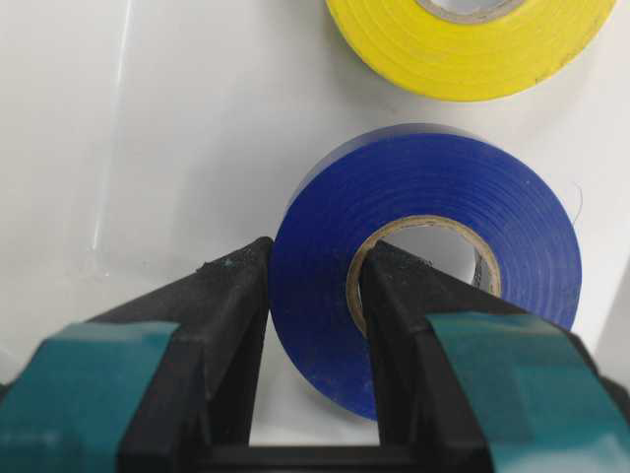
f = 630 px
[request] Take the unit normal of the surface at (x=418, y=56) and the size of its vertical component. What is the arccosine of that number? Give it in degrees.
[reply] 6 deg.
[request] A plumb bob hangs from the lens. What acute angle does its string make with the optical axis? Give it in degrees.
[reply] 14 deg.
